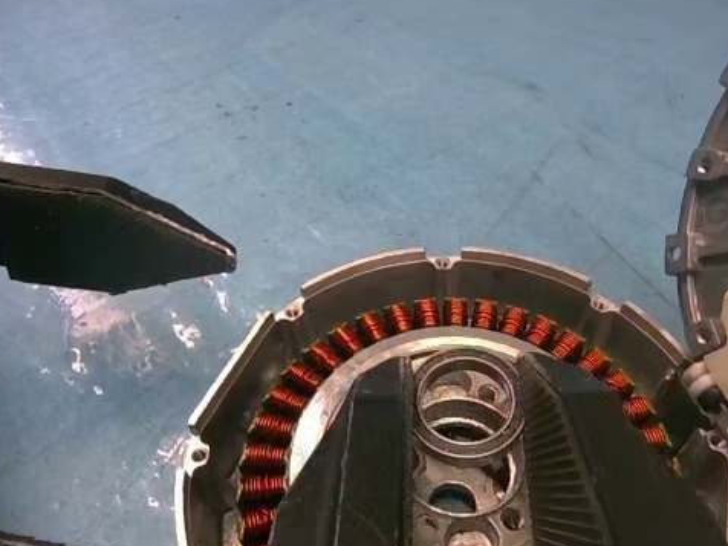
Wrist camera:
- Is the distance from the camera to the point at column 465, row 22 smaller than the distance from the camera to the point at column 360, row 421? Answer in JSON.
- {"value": false}
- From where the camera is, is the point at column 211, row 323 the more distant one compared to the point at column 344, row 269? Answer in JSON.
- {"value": true}
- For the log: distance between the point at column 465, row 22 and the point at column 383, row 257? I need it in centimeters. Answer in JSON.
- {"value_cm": 20.8}
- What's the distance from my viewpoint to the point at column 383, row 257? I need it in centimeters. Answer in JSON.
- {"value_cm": 12.8}
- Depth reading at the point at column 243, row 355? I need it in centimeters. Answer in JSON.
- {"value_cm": 11.2}
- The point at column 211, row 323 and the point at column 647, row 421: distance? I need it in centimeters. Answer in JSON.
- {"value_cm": 12.0}
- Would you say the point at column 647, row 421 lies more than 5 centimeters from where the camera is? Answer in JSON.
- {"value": true}
